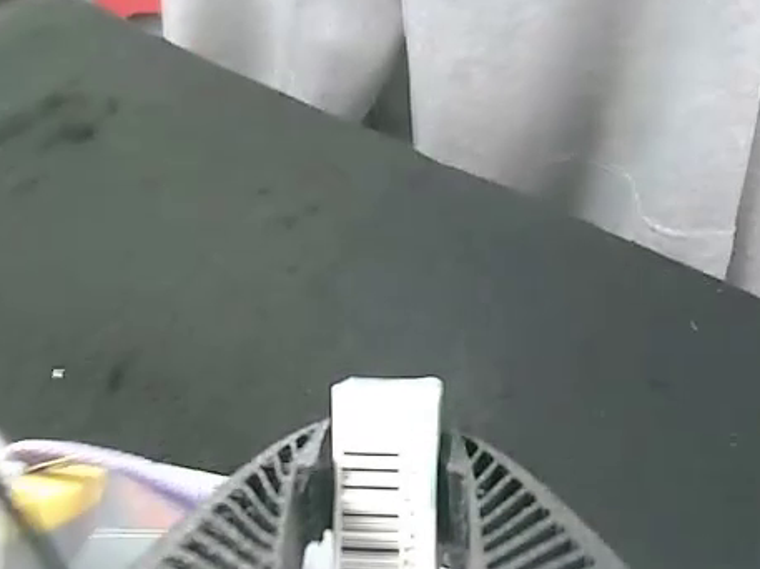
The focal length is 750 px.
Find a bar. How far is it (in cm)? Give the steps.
Pixel: (389, 504)
Opposite edges: (333, 553), (436, 553)
Size in the image = 436 - 333 = 103 px
Actual size ≈ 1.7 cm
Depth = focal length * actual size / size in the image = 750 * 1.7 / 103 = 12.4 cm
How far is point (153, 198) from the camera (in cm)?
49.6
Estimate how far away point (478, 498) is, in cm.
11.2
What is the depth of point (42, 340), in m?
0.44
